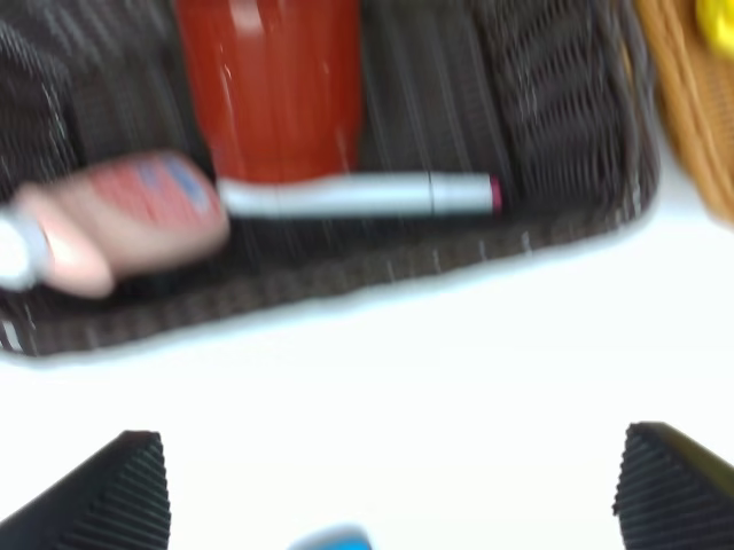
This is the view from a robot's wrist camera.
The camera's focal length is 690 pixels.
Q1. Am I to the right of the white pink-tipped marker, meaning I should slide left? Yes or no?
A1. Yes

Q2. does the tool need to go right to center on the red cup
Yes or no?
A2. No

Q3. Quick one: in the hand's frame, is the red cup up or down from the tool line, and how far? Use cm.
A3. Estimate: 3.5cm up.

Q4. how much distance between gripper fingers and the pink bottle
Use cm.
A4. The gap is 21.2cm.

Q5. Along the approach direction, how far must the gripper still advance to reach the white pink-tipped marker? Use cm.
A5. I'd say 24.3cm.

